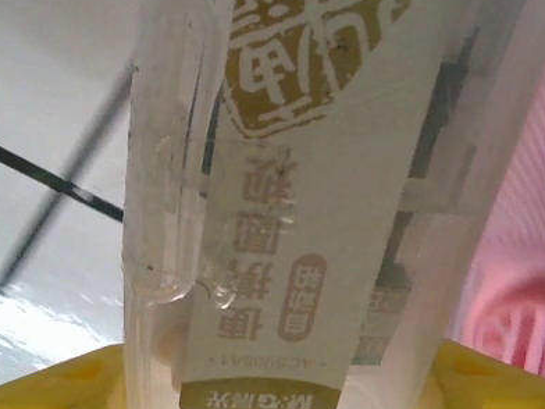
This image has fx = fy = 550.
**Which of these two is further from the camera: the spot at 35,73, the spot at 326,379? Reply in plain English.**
It's the spot at 35,73.

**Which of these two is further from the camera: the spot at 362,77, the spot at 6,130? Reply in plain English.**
It's the spot at 6,130.

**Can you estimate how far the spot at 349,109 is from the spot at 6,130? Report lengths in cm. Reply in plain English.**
Estimated: 11.3 cm.

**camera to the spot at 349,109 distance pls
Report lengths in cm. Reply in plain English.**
Close to 6.9 cm.

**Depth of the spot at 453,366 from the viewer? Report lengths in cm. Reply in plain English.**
8.4 cm from the camera.

